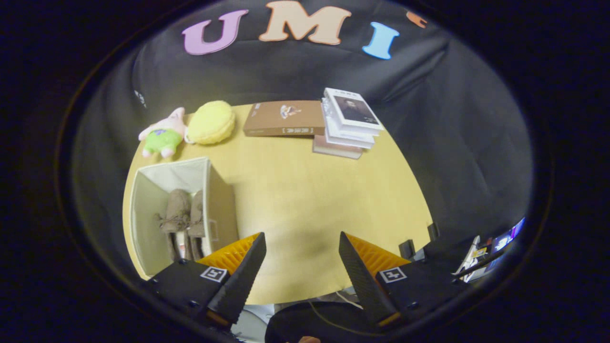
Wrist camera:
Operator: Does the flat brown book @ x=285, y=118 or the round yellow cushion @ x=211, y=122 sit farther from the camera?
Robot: The flat brown book.
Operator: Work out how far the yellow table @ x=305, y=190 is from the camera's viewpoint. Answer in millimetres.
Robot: Approximately 429 mm.
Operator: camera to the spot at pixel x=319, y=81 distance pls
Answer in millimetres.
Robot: It's roughly 651 mm from the lens.
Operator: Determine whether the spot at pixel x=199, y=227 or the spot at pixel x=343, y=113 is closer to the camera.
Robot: Pretty sure it's the spot at pixel x=199, y=227.
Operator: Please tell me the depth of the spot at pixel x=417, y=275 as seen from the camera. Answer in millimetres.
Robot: It's about 53 mm away.
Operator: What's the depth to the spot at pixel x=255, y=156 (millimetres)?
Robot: The camera is 454 mm from the spot at pixel x=255, y=156.
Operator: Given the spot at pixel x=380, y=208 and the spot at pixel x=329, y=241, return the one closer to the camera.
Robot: I'd say the spot at pixel x=329, y=241.
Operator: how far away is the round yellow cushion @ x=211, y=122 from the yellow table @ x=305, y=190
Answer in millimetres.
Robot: It comes to 368 mm.
